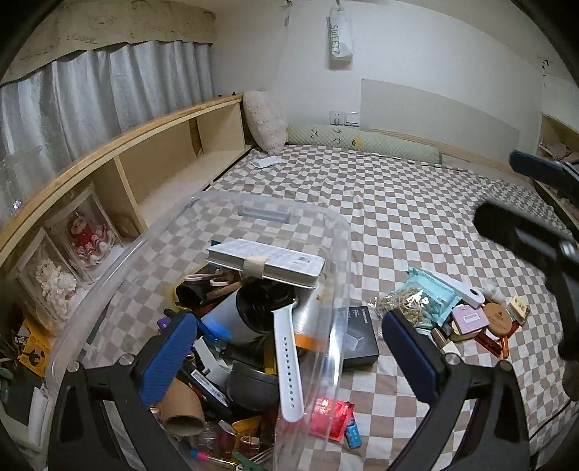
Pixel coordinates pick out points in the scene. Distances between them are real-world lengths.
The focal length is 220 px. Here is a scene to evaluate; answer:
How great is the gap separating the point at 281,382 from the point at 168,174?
96.0 centimetres

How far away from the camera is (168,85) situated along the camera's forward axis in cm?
72.1

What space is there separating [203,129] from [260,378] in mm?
1135

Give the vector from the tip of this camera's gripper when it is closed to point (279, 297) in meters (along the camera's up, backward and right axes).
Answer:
(-0.025, -0.132, -0.009)

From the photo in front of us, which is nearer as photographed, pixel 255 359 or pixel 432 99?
pixel 255 359

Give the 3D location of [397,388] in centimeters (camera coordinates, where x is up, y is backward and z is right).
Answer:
(-23.2, -28.0, 18.1)

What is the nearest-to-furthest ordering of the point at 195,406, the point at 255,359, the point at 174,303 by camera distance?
the point at 195,406 < the point at 255,359 < the point at 174,303

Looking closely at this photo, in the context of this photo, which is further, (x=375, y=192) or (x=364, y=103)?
(x=364, y=103)

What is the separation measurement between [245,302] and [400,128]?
4.215 ft

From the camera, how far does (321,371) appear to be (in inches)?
5.98

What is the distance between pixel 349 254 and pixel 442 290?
28.5cm

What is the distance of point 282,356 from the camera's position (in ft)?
0.654

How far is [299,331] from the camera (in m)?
0.243

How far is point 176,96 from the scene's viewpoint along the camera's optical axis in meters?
0.803

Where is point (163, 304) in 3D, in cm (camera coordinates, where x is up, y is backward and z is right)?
(-11.6, -39.9, -25.5)

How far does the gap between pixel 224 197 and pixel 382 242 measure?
16.52 inches

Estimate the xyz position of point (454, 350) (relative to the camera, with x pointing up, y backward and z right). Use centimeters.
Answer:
(-19.1, -29.5, 31.3)

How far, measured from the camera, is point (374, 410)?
25.9 cm

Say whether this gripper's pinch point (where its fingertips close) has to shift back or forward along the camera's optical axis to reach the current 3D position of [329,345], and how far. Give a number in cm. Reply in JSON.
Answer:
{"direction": "forward", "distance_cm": 3.9}

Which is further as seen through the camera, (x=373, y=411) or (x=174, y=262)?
(x=174, y=262)

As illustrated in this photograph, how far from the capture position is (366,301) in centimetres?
42.7

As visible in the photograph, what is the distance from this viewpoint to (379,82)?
878 mm

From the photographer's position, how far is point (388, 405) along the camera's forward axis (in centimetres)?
26.1

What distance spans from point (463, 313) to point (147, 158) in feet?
3.616

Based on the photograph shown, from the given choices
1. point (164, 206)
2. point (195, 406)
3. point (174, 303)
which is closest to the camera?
point (195, 406)

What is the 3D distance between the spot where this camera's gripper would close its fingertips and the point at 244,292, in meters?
0.136

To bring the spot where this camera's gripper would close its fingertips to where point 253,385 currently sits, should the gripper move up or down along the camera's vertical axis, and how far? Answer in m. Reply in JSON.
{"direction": "down", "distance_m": 0.093}
